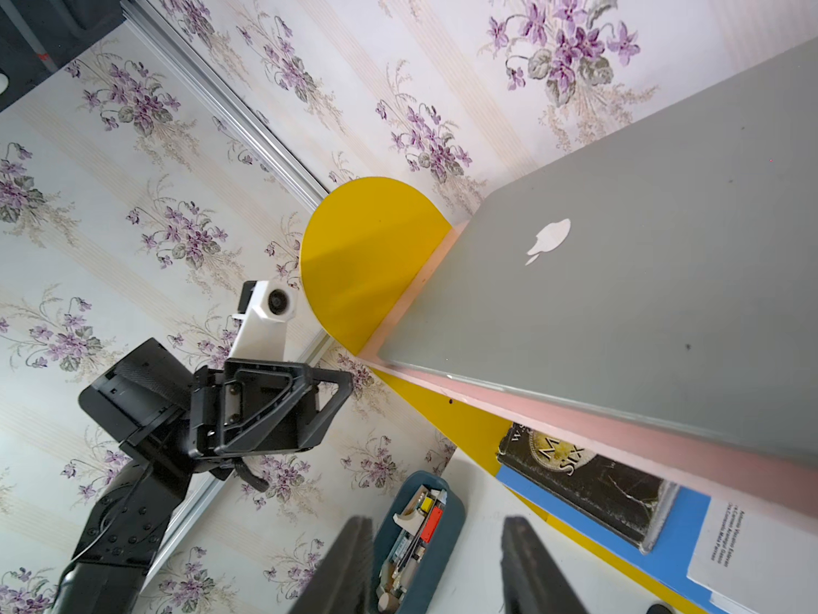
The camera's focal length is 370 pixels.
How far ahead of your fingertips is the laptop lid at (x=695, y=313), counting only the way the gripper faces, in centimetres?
Looks like 6.2 cm.

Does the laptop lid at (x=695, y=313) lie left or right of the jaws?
The answer is right.

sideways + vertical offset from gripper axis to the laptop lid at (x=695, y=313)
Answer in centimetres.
The gripper should go 9.8 cm to the right and 3.1 cm up.

